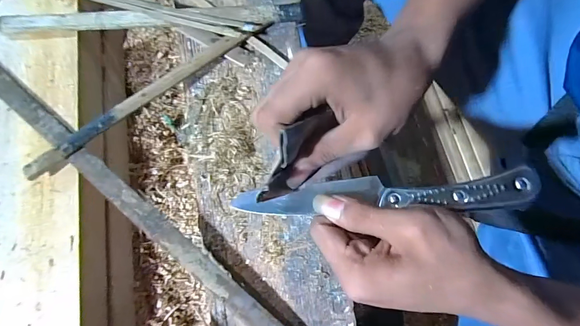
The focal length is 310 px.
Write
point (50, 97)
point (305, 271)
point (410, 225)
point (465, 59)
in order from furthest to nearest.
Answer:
point (465, 59)
point (50, 97)
point (305, 271)
point (410, 225)

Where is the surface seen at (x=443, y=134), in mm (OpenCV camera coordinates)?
(242, -46, 494)

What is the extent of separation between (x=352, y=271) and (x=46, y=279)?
27.2 cm

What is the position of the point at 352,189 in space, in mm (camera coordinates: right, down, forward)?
(44, 19, 221)

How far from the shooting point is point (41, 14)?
323 mm

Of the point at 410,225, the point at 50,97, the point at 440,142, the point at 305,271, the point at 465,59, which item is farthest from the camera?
the point at 440,142

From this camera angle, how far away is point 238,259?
0.287m

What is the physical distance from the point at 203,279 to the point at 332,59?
206mm

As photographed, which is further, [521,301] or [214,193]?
[214,193]

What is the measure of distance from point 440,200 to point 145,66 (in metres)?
0.744

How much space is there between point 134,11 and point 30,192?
0.661 feet

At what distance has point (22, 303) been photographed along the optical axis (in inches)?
10.80

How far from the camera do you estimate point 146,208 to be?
0.918ft

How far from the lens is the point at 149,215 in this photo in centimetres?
27.9

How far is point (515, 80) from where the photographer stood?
1.123 feet

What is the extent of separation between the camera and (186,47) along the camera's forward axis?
335 mm

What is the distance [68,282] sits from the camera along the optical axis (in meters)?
0.279

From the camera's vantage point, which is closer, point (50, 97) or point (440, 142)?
point (50, 97)

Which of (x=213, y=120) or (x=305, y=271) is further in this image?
(x=213, y=120)

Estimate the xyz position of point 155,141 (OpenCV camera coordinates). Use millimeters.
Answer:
(-285, -45, 663)

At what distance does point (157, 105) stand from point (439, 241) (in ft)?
2.172

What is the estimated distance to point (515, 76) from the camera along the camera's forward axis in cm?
34.1

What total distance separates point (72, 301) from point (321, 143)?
261 mm
